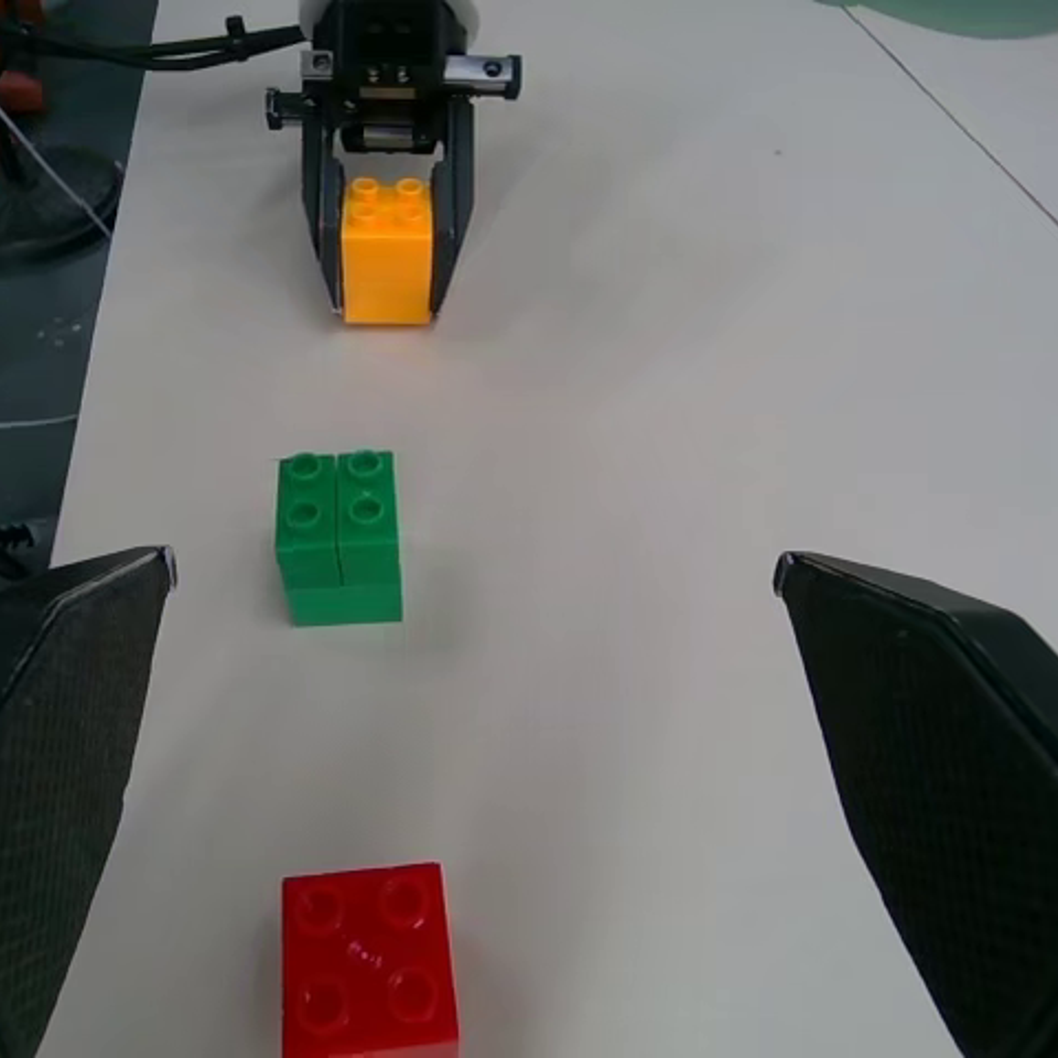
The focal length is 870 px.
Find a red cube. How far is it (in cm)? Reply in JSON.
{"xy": [369, 957], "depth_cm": 15.2}
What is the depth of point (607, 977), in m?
0.181
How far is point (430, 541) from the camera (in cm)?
25.6
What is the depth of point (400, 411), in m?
0.289
